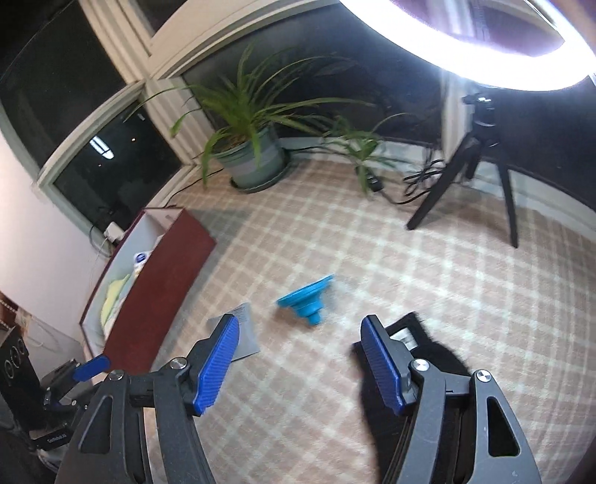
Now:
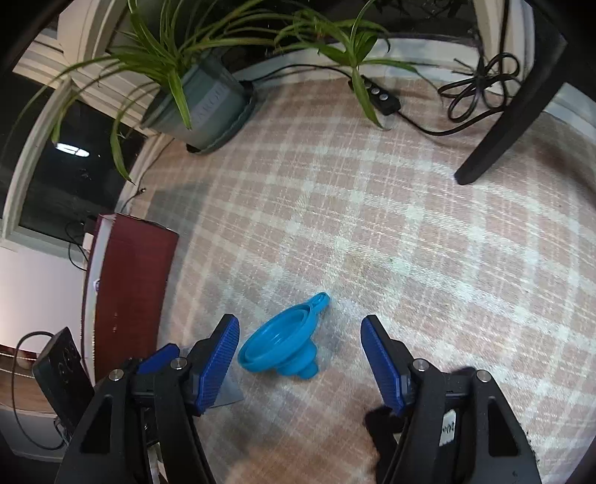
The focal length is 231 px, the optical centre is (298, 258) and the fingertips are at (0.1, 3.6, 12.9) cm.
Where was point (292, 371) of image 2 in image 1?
[304, 314]
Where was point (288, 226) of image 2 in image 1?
[308, 244]
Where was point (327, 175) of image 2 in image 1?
[335, 220]
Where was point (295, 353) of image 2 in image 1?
[308, 297]
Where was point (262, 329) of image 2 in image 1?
[285, 296]
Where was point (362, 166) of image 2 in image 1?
[356, 218]
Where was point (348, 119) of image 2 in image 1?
[351, 191]
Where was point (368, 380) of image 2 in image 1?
[354, 327]
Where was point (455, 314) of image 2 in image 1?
[402, 289]
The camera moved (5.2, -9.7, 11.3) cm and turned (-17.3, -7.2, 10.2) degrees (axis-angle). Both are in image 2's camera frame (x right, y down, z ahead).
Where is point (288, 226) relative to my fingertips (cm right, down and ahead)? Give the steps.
Same point in image 1: (308, 244)
Lens distortion: small
Without the rotation = (308, 244) rotated by (17.3, 7.2, -10.2) degrees = (330, 166)
Disparity in y = 166 - 226 = -60 px
Pixels from centre = 166 - 258 = -92 px
Depth = (focal length * move down - pixels from centre * move ahead) / disparity = (231 * (-9.7) - (-92) * 11.3) / (-60) = (-2240.7 - (-1039.6)) / (-60) = -1201.1 / (-60) = 20.0 cm
Right of the camera = (x - centre x) * depth / focal length = (288 - 298) * 20.0 / 231 = -0.9 cm
Down from the camera = (y - centre y) * depth / focal length = (226 - 258) * 20.0 / 231 = -2.8 cm
From the fingertips = (right, down, depth) - fingertips = (-0.9, -2.8, 20.0) - (0.1, 3.6, 12.9) = (-1.0, -6.4, 7.1) cm
Between the fingers? no
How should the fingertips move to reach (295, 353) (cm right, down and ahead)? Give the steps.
Same point in image 1: (308, 297)
Lens distortion: small
Without the rotation = (308, 297) rotated by (17.3, 7.2, -10.2) degrees = (338, 222)
Disparity in y = 222 - 353 = -131 px
Pixels from centre = 222 - 258 = -36 px
Depth = (focal length * move down - pixels from centre * move ahead) / disparity = (231 * (-9.7) - (-36) * 11.3) / (-131) = (-2240.7 - (-406.8)) / (-131) = -1833.9 / (-131) = 14.0 cm
Right of the camera: about -0.2 cm
Down from the camera: about 6.1 cm
From the fingertips = (right, down, depth) - fingertips = (-0.2, 6.1, 14.0) - (0.1, 3.6, 12.9) = (-0.3, 2.5, 1.1) cm
Between the fingers? no
